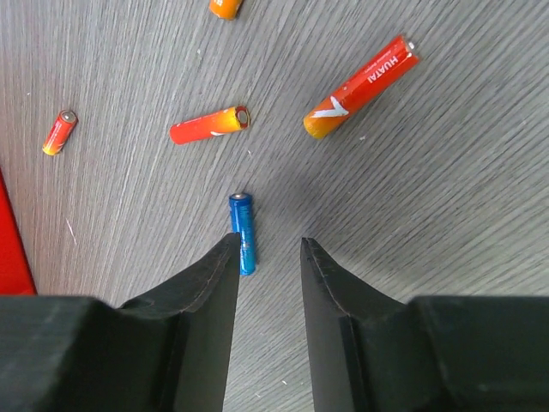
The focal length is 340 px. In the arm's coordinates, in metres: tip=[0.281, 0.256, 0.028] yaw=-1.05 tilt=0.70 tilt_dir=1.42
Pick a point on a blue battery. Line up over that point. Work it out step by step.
Blue battery: pixel (238, 201)
Where the gripper would land: (285, 233)
Gap right in the image ≈ -0.022 m
Gap up in the image ≈ 0.015 m
Image right, in the arm's axes = (cos(yaw), sin(yaw)) = (cos(-1.05), sin(-1.05)) = (0.498, -0.867)
Image up, in the arm's axes = (-sin(yaw), cos(yaw)) = (0.867, 0.498)
Move = gap right · image right + gap up · image up = -0.022 · (0.498, -0.867) + 0.015 · (0.867, 0.498) = (0.002, 0.027) m
Target = tip + move = (0.281, 0.256) + (0.002, 0.027) = (0.283, 0.283) m
Distance to move = √(0.002² + 0.027²) = 0.027 m
Lined up before moving (within 0.02 m)? 0.027 ≥ 0.02, so no
